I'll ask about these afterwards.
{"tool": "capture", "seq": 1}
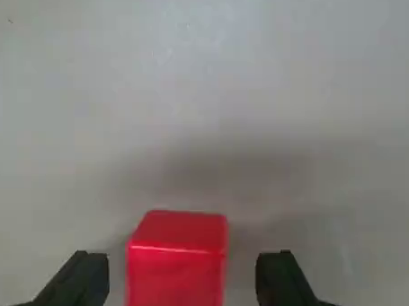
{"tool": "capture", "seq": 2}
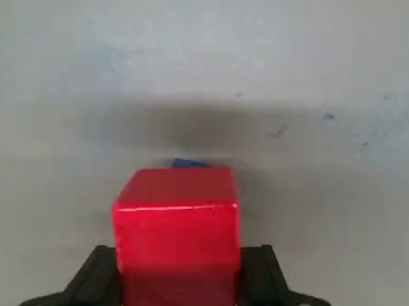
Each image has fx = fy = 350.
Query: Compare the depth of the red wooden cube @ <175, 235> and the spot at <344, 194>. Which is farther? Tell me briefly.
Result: The spot at <344, 194> is further away.
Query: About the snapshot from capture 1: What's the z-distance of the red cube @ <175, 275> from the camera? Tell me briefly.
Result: About 16.1 centimeters.
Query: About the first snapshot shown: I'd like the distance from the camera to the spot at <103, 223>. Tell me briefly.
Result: I'd say 21.6 centimeters.
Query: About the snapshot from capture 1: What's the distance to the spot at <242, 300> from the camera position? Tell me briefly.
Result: Estimated at 21.9 centimeters.
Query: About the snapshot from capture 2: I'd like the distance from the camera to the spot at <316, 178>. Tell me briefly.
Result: Roughly 23.8 centimeters from the viewpoint.
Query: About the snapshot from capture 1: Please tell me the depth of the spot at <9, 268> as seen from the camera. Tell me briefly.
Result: It's about 22.5 centimeters away.
